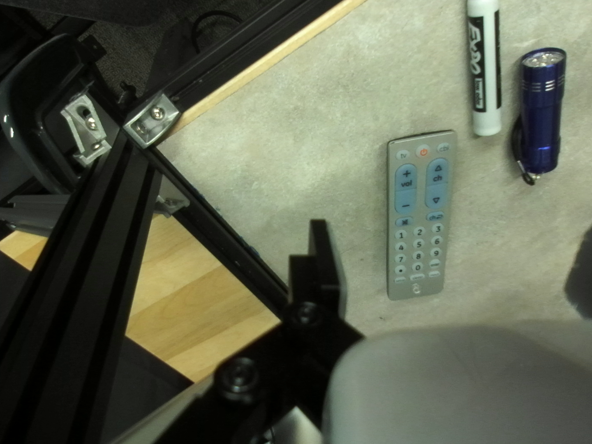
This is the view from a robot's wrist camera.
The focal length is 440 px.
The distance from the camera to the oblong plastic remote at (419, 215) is 34.1cm.
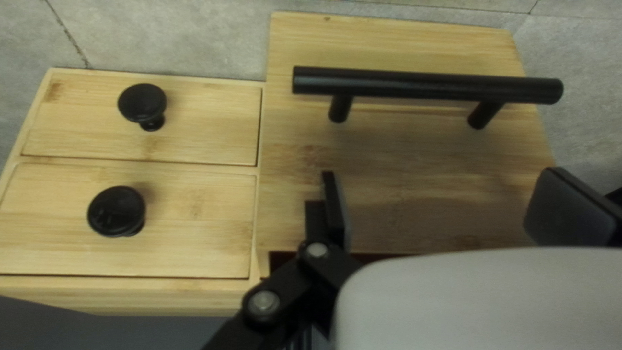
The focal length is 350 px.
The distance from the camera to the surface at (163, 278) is 20.1cm.
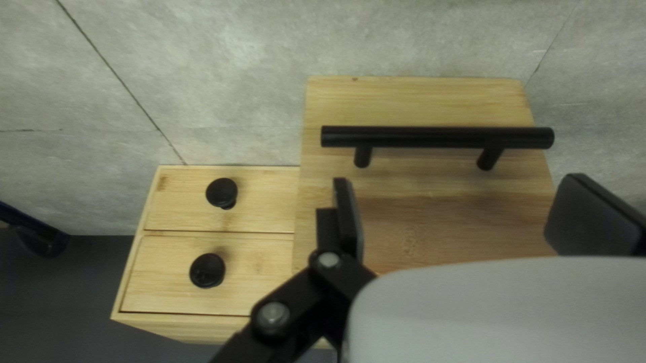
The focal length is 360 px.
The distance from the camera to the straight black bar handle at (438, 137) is 20.5cm.
